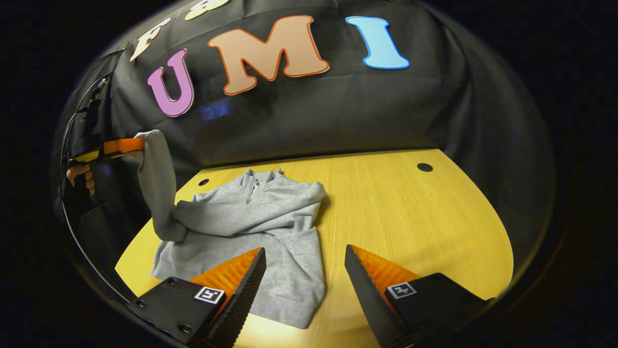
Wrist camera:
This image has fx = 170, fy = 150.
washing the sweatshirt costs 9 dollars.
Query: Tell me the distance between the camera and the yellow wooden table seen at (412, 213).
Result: 31.6 cm
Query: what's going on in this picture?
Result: a gripper with black and orange jaws is over a wooden table where a grey sweatshirt is laid out with one sleeve held up, in front of a black cloth with colourful letters on it.
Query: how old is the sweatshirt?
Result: can't tell from the photo
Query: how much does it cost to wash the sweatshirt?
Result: it costs 9 dollars.
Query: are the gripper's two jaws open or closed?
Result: open
